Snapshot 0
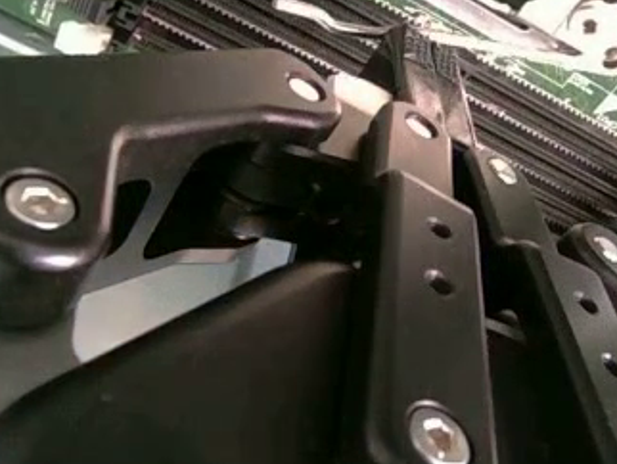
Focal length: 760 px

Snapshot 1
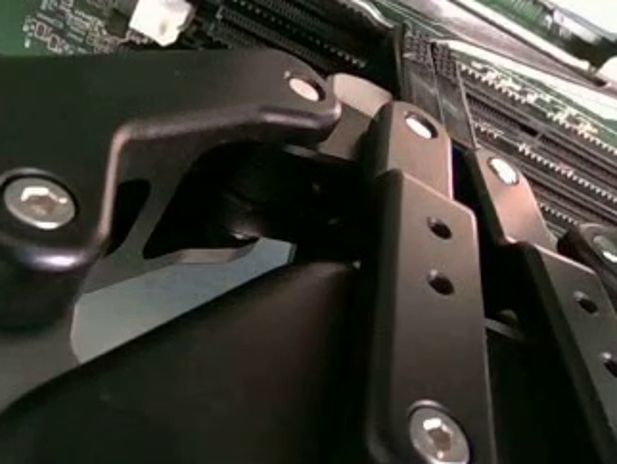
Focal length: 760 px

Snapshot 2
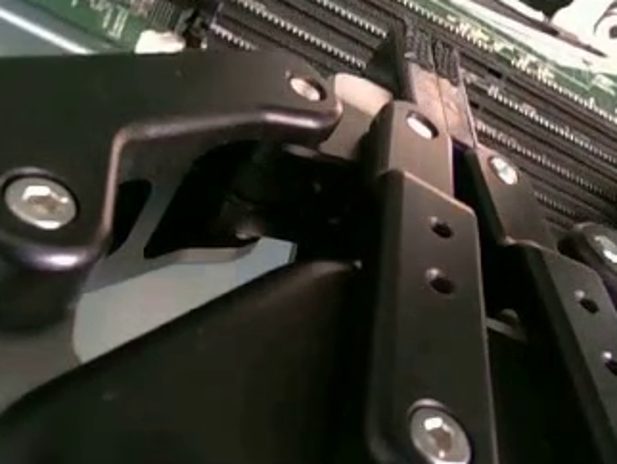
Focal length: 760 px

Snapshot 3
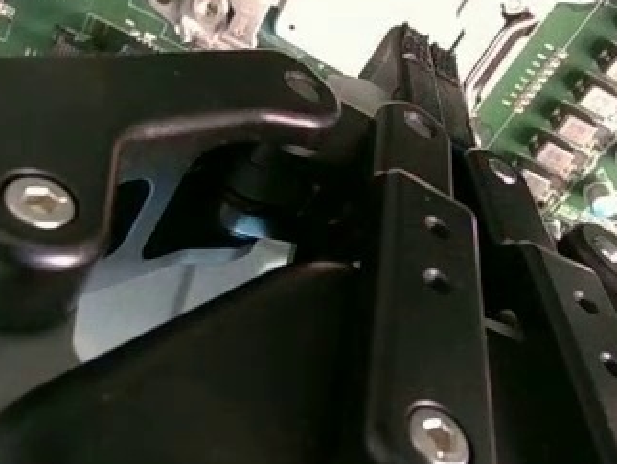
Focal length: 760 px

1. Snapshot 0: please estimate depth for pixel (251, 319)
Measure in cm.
8.1
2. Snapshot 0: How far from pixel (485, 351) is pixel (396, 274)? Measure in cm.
1.3
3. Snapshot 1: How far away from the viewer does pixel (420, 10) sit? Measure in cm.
14.8
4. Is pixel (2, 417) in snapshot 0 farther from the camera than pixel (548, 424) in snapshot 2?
No.
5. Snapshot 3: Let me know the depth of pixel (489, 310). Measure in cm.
10.8
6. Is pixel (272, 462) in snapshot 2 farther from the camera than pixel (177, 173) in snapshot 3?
No.
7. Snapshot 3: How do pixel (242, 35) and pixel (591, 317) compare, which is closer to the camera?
pixel (591, 317)
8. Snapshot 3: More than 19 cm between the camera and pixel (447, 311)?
No.
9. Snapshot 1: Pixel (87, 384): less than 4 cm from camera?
No.
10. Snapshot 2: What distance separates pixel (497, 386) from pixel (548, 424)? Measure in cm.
0.7
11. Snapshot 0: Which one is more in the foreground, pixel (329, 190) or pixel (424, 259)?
pixel (424, 259)
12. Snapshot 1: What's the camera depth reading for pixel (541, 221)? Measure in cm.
12.5
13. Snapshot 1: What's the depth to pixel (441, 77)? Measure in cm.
14.5
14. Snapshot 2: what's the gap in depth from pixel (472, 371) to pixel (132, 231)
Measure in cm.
2.5
